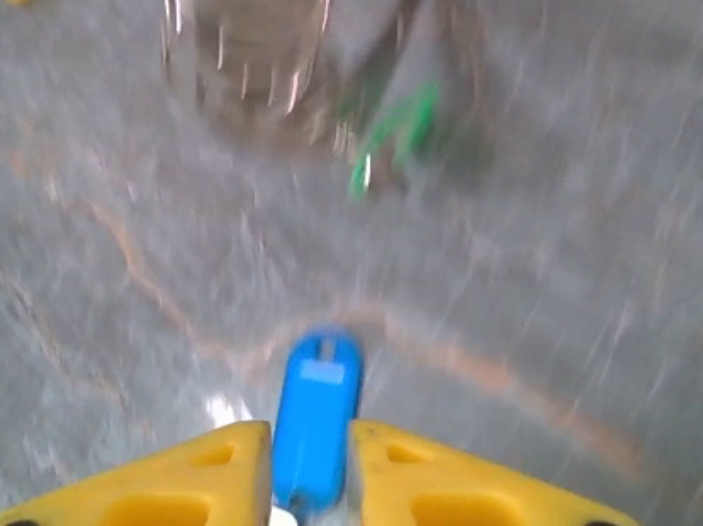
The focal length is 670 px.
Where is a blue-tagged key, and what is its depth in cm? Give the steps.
Position in the image: (323, 380)
Endpoints: (298, 516), (331, 327)
Size in pixels = √((331 - 298)² + (516 - 327)²) = 192 px
Real size ≈ 5.0 cm
Depth = focal length × real size / size in pixels = 670 × 5.0 / 192 = 17.4 cm
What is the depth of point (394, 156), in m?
0.199
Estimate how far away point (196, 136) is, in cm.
23.5
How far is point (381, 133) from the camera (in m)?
0.204
